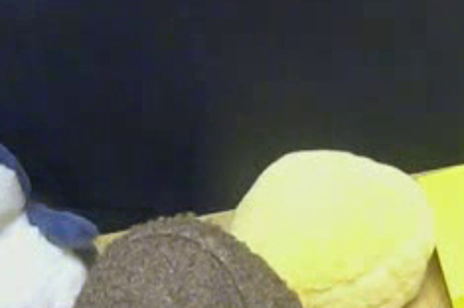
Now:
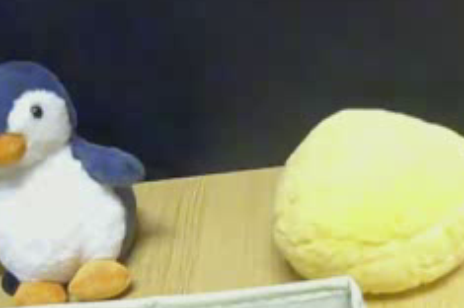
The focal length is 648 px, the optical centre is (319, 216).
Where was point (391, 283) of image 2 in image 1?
out of view
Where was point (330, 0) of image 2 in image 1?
[271, 39]
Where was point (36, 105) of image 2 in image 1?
out of view
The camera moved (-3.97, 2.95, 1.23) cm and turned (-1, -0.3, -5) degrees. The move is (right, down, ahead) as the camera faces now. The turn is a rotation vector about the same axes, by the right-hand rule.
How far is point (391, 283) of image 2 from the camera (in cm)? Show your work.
Same point in image 1: out of view, so can't triangulate
Estimated depth ~ 47.1 cm
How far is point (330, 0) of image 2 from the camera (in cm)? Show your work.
Same point in image 1: (271, 39)
Lens distortion: too large to triangulate
Estimated depth ~ 65.0 cm
